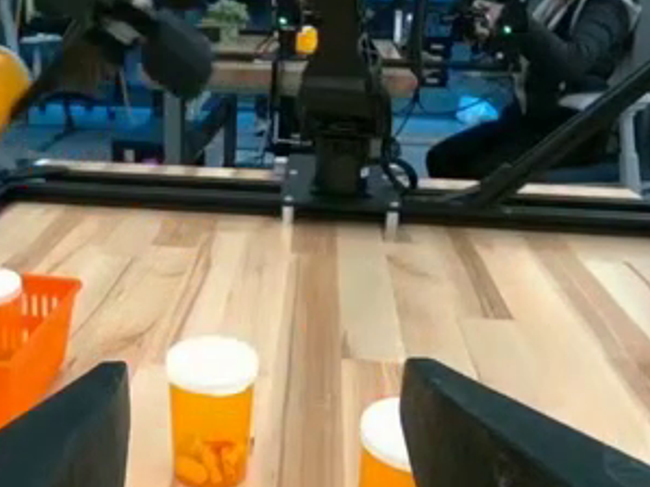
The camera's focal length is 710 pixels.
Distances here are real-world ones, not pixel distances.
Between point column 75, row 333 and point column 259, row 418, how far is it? around 6.3 inches
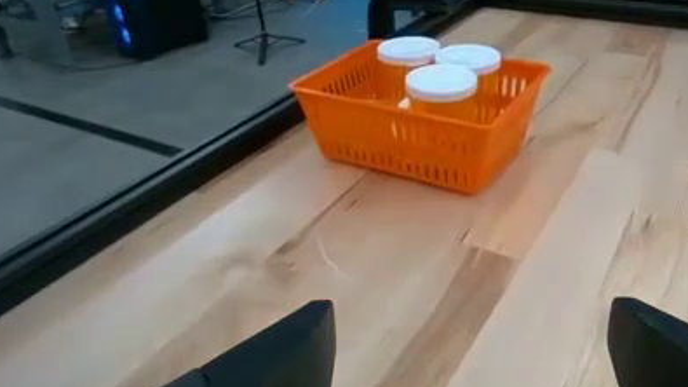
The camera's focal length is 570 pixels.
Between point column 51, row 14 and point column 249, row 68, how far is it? around 42.5 inches
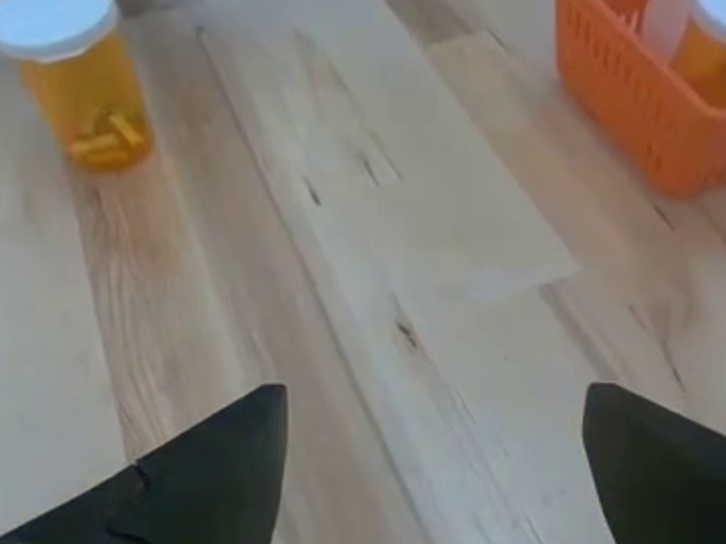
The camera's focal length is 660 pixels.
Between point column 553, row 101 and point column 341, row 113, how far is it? around 3.8 inches
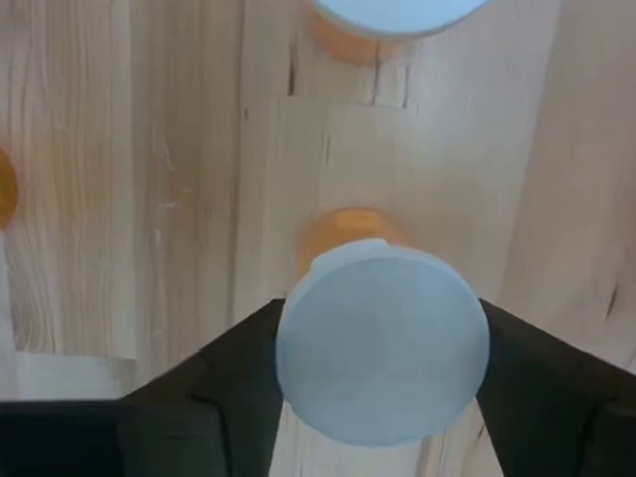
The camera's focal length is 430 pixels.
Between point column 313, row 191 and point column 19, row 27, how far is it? around 4.0 inches
